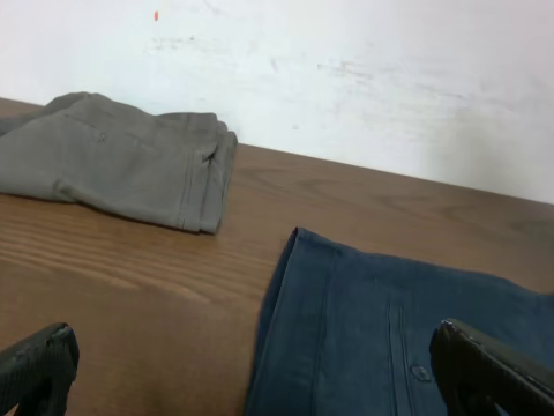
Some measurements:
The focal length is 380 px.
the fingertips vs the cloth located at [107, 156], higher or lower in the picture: lower
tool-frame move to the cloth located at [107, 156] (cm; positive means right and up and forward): (-17.1, -6.4, 34.3)
